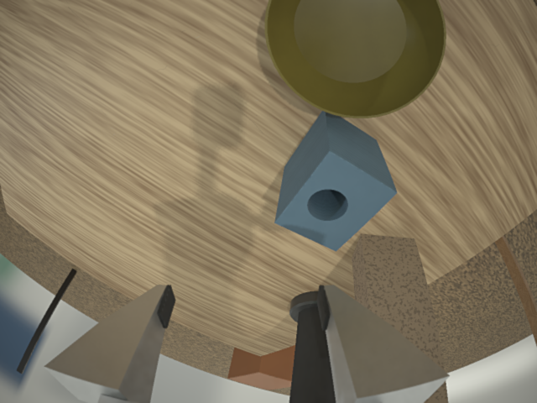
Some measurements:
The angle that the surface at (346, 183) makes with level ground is 0°.
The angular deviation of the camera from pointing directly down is 40°.
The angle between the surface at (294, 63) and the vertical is 31°.
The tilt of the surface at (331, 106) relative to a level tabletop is 82°.
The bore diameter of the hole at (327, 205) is 2.8 centimeters.
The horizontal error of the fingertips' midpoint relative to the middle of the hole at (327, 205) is 4.2 centimeters.
